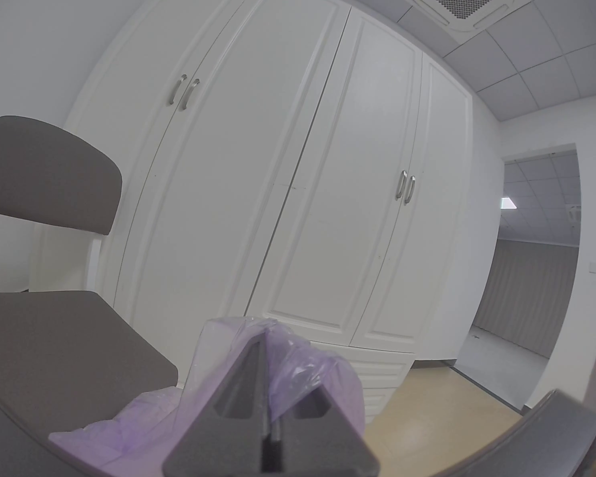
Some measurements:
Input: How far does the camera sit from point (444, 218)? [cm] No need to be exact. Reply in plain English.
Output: 78 cm.
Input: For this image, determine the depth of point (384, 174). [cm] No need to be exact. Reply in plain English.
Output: Close to 68 cm.
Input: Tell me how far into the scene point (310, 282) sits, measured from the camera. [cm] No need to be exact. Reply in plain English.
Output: It's roughly 64 cm from the lens.
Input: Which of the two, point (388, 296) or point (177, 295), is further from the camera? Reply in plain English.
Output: Point (388, 296).
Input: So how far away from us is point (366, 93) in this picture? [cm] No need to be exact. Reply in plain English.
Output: Approximately 64 cm.
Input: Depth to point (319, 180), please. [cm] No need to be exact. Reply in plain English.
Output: About 61 cm.
